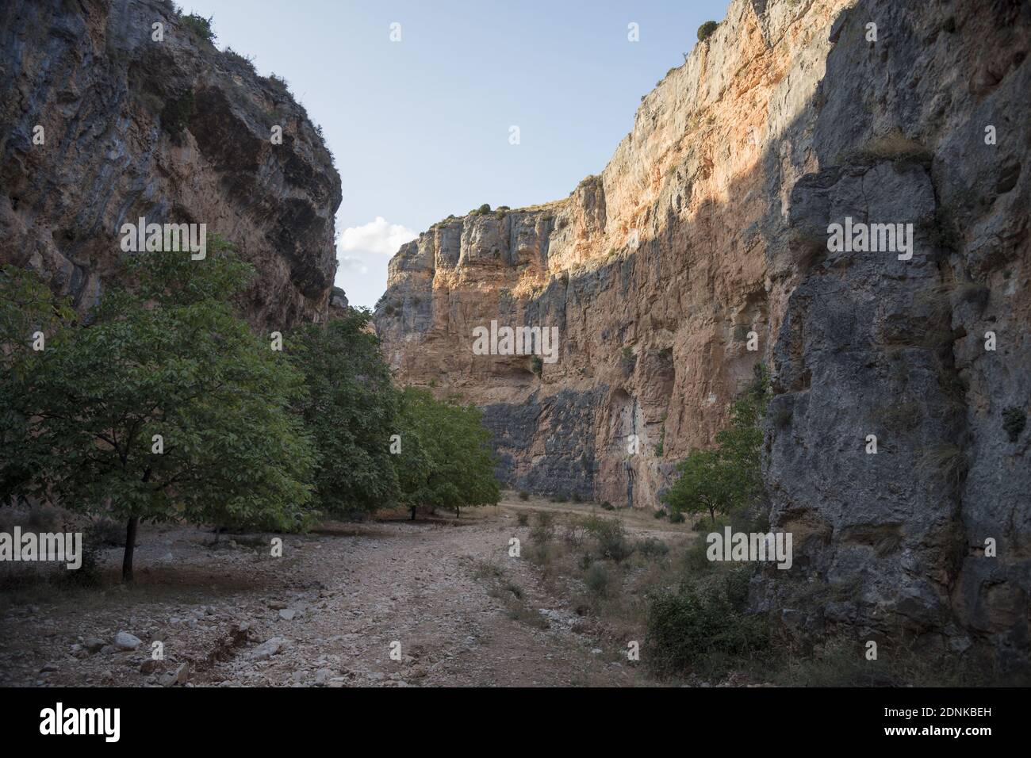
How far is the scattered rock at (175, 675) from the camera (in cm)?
699.6
